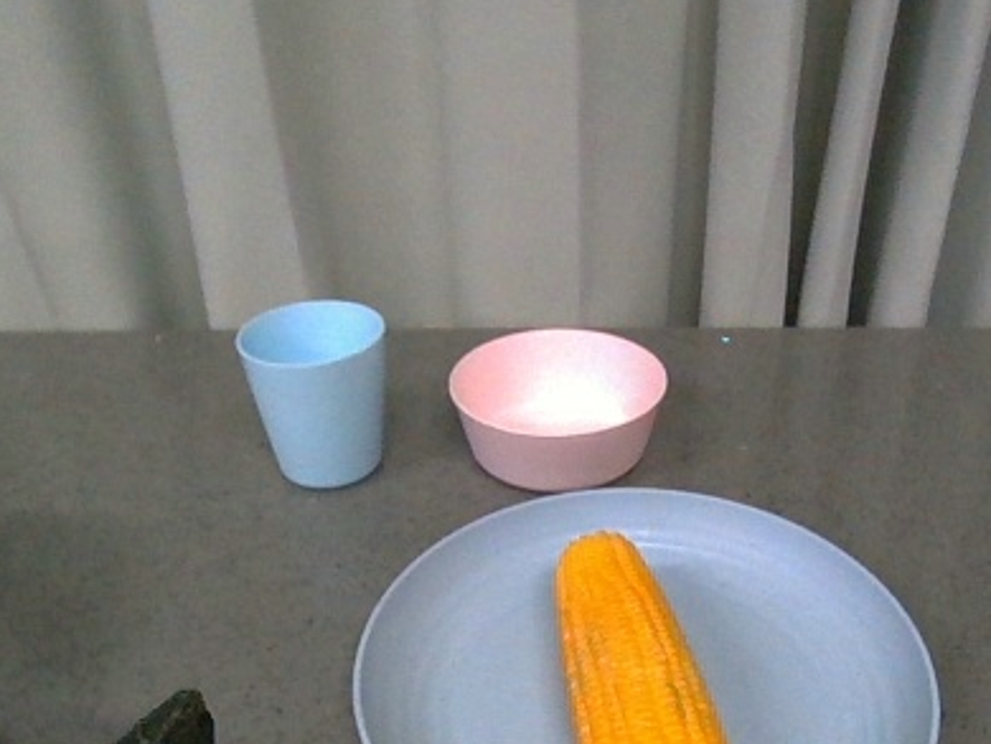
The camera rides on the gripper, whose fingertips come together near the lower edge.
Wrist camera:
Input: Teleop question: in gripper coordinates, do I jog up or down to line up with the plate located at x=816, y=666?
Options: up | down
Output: down
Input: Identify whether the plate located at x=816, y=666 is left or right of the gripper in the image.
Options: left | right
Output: right
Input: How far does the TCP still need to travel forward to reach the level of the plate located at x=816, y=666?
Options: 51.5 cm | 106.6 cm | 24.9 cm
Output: 24.9 cm
